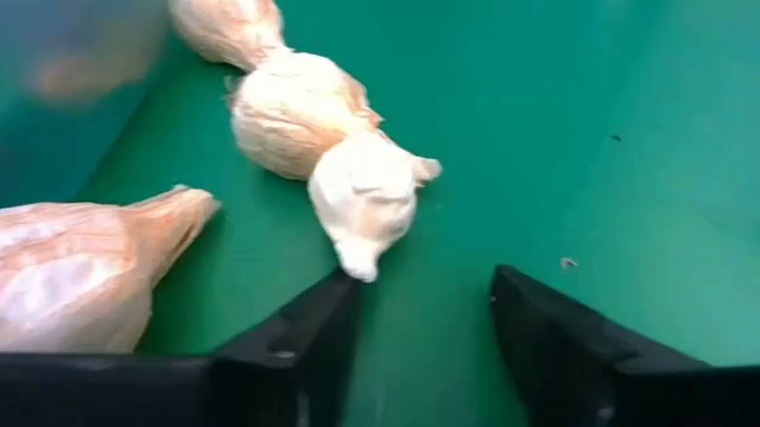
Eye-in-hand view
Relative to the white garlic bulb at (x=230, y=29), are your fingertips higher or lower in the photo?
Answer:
In the photo, the fingertips appear lower than the white garlic bulb at (x=230, y=29).
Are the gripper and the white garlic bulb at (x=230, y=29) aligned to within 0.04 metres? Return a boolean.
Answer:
false
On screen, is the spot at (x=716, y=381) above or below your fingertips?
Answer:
In the 2D image, the spot at (x=716, y=381) is below the fingertips.
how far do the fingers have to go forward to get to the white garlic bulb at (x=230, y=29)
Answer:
74 millimetres ahead.
